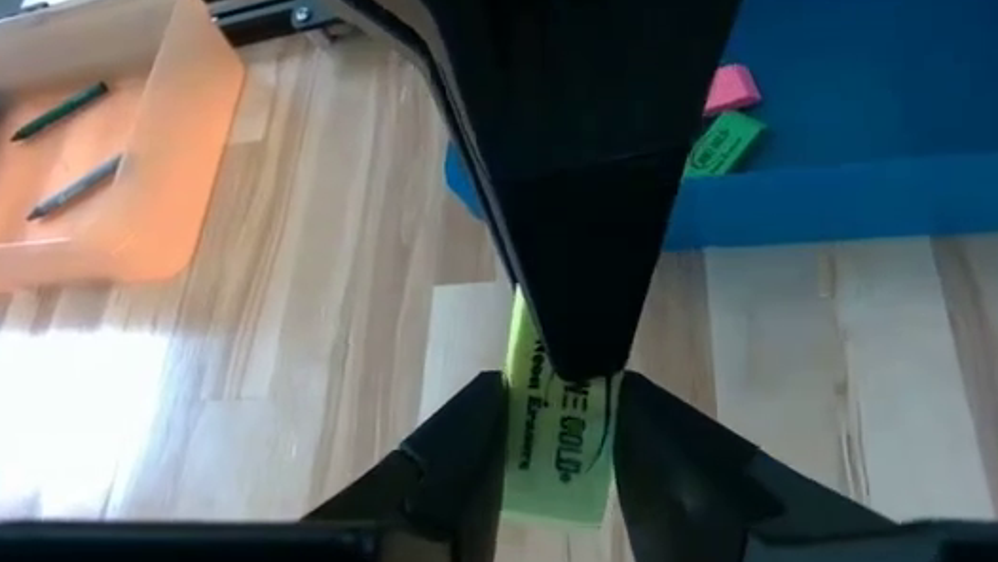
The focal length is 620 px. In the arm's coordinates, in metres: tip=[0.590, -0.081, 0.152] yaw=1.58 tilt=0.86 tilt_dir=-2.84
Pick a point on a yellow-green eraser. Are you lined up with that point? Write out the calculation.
Yellow-green eraser: at (553, 447)
Where the gripper would land if lowered straight down: (567, 403)
Offset right in the picture ~ -0.001 m
Offset up in the picture ~ -0.010 m
Picture right, in the arm's axes = (cos(yaw), sin(yaw)) = (cos(1.58), sin(1.58)) = (-0.009, 1.000)
Picture up, in the arm's axes = (-sin(yaw), cos(yaw)) = (-1.000, -0.009)
Move = offset right * picture right + offset up * picture up = -0.001 * (-0.009, 1.000) + (-0.010) * (-1.000, -0.009) = (0.010, -0.001) m
Target = tip + move = (0.590, -0.081) + (0.010, -0.001) = (0.600, -0.082) m
Distance to move = sqrt(0.010**2 + (-0.001)**2) = 0.010 m
Lined up (within 0.02 m)? 0.010 < 0.02, so yes
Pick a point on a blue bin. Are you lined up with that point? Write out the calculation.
Blue bin: at (962, 175)
Where the gripper would land if lowered straight down: (567, 403)
Offset right in the picture ~ 0.114 m
Offset up in the picture ~ 0.093 m
Picture right, in the arm's axes = (cos(yaw), sin(yaw)) = (cos(1.58), sin(1.58)) = (-0.009, 1.000)
Picture up, in the arm's axes = (-sin(yaw), cos(yaw)) = (-1.000, -0.009)
Move = offset right * picture right + offset up * picture up = 0.114 * (-0.009, 1.000) + 0.093 * (-1.000, -0.009) = (-0.094, 0.113) m
Target = tip + move = (0.590, -0.081) + (-0.094, 0.113) = (0.496, 0.032) m
Distance to move = sqrt((-0.094)**2 + 0.113**2) = 0.147 m
Lined up (within 0.02 m)? 0.147 >= 0.02, so no
